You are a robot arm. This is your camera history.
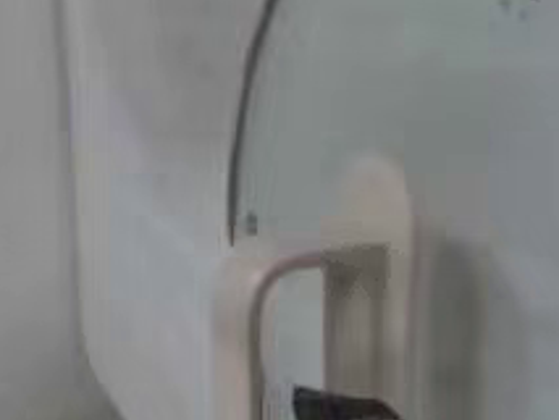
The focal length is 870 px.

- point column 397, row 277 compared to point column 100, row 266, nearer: point column 397, row 277
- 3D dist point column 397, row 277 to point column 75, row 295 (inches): 17.2
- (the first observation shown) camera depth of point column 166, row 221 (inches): 18.6
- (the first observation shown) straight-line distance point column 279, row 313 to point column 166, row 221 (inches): 4.9
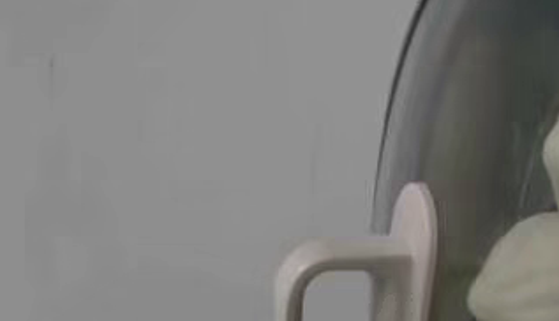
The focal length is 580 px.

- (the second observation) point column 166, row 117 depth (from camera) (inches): 18.6
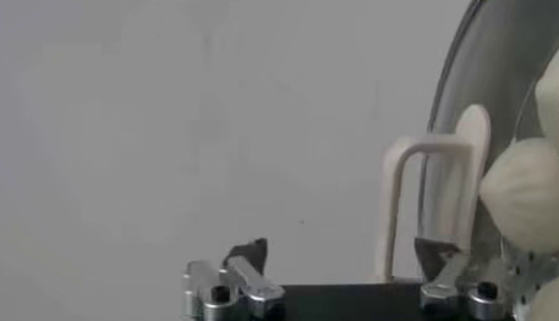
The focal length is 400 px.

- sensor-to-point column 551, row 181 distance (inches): 8.9
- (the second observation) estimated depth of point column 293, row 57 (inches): 18.9
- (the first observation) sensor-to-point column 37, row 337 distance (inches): 26.5
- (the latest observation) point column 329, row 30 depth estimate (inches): 19.2
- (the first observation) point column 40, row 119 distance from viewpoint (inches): 25.0
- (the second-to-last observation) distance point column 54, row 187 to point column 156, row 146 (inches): 3.6
